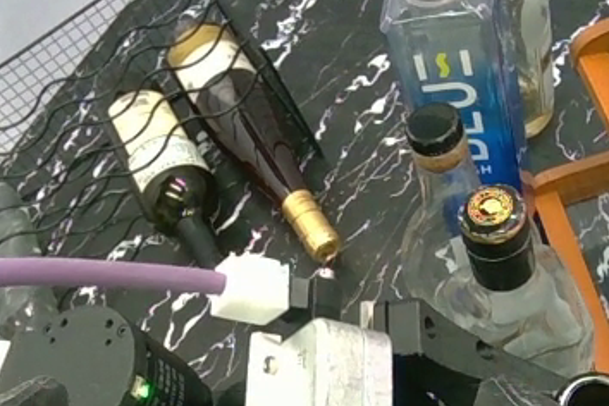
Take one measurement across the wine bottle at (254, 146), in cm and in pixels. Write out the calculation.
Actual size ≈ 5.2 cm
Endpoints: (236, 159), (284, 128)
Size in pixels = √((284 − 236)² + (159 − 128)²) = 57 px
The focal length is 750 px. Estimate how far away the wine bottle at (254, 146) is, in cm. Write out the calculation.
Depth = focal length × actual size ÷ size in pixels = 750 × 5.2 ÷ 57 = 68.4 cm
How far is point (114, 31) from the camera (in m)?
0.937
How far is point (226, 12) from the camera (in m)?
0.877
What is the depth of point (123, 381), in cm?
24.1
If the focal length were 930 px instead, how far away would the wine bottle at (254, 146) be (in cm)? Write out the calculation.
Depth = focal length × actual size ÷ size in pixels = 930 × 5.2 ÷ 57 = 84.8 cm
